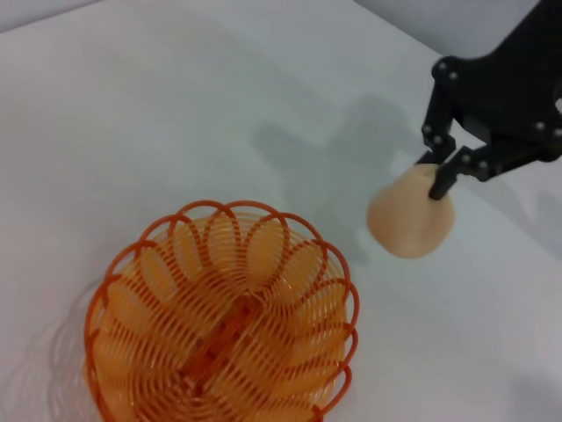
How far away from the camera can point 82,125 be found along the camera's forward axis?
40.7cm

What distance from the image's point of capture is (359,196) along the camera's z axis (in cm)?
49.3

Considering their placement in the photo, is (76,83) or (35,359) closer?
(35,359)

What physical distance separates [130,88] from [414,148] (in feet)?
1.027

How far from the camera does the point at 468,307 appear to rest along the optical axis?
0.451m

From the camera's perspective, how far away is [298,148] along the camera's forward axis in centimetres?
50.4

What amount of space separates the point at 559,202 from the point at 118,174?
526mm

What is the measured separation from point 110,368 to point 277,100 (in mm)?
351

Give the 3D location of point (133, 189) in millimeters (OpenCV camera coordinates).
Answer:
(-101, -17, 385)

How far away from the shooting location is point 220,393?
0.934 ft

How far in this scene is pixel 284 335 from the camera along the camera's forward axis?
32.6 centimetres

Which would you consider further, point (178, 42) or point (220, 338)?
point (178, 42)

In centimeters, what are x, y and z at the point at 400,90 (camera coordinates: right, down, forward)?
(16.0, -15.7, 68.5)

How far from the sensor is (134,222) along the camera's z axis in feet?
1.198

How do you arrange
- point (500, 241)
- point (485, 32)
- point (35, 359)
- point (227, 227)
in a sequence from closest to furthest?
point (35, 359), point (227, 227), point (500, 241), point (485, 32)

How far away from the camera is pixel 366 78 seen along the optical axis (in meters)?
0.665

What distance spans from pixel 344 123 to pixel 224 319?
0.315 meters
